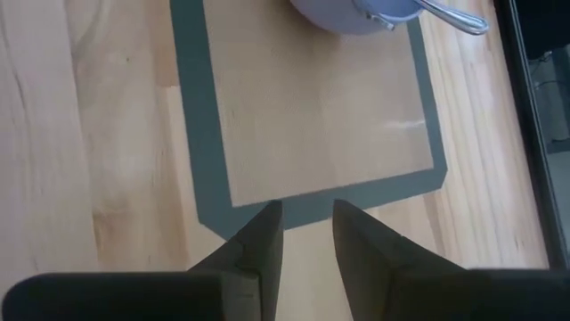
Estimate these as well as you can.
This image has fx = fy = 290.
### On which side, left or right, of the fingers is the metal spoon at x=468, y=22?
right

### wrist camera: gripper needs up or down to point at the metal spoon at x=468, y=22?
up

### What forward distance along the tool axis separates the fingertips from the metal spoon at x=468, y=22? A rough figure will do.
about 14 centimeters

